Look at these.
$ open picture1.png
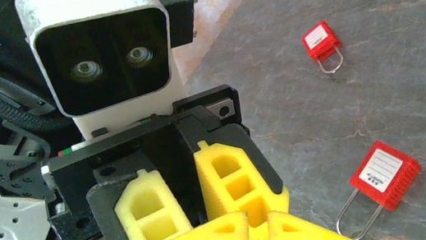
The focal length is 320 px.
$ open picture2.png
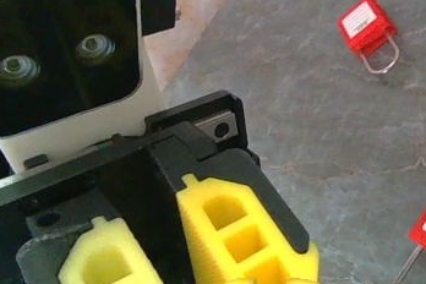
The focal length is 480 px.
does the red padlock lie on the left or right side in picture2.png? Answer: right
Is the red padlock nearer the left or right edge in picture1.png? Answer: right
